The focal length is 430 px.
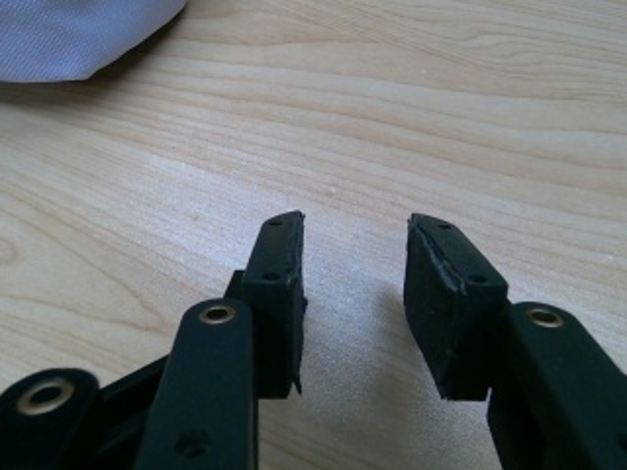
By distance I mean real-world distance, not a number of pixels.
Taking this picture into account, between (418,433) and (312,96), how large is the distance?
114 mm

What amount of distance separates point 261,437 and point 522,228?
0.093 metres

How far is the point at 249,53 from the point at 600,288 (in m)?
0.144

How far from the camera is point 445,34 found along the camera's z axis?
175mm

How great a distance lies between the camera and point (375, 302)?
4.47 inches

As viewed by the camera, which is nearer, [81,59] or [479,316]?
[479,316]

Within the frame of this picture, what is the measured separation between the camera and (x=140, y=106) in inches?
5.91

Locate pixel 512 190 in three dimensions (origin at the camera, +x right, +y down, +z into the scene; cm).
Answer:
(6.3, -1.4, 13.4)

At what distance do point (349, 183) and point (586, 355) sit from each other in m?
0.086

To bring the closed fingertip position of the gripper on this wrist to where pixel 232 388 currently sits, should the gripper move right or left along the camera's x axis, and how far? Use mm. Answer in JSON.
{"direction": "left", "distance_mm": 21}

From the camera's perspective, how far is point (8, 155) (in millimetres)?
138

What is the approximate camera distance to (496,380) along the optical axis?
7.1 centimetres

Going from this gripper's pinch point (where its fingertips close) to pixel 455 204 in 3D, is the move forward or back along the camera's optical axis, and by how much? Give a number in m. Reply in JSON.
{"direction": "forward", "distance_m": 0.018}

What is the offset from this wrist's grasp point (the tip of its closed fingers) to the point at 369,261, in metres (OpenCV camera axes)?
(0.005, 0.001, 0.007)

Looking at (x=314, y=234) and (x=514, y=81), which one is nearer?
(x=314, y=234)

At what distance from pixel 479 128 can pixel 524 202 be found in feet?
0.107

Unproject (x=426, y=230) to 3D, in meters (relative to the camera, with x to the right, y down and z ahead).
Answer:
(0.023, -0.001, 0.087)

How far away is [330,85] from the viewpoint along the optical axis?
0.158 m

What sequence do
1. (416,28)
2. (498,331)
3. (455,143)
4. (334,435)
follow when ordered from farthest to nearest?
(416,28) > (455,143) > (334,435) > (498,331)

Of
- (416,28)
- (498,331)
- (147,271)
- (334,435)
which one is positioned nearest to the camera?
(498,331)

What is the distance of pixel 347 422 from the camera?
0.321 ft

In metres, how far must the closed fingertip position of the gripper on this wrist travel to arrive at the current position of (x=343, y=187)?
0.030

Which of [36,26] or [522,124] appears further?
[522,124]

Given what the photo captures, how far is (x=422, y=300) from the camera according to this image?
85mm

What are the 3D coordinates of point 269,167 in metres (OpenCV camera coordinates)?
(-0.014, -0.022, 0.137)

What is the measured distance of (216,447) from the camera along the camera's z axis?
46 millimetres

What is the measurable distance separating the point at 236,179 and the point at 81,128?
2.29 inches
